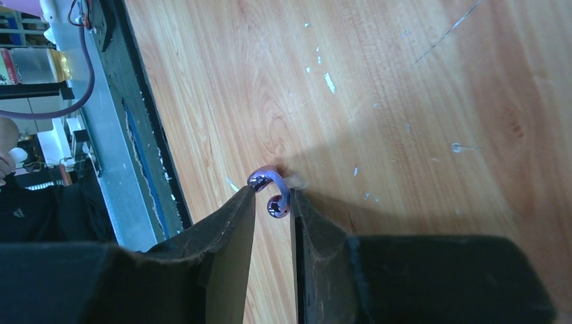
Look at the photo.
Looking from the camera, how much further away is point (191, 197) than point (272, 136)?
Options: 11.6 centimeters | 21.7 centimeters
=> 11.6 centimeters
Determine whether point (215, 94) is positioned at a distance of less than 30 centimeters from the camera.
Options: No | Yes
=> Yes
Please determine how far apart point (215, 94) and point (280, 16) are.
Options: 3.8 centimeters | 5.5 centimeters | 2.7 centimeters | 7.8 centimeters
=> 7.8 centimeters
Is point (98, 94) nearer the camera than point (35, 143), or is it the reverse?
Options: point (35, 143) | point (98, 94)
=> point (98, 94)
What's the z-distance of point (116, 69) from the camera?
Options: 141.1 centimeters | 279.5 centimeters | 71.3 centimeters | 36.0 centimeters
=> 36.0 centimeters
